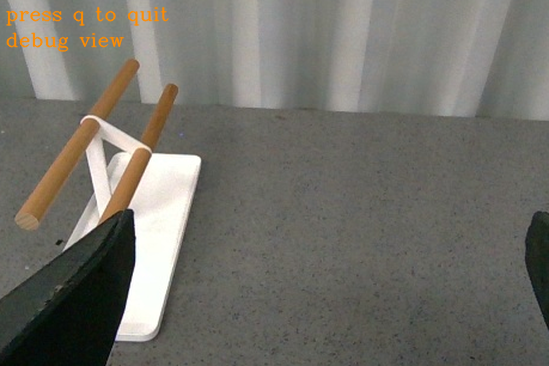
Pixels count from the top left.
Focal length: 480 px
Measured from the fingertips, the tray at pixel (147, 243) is 15.2 in away.
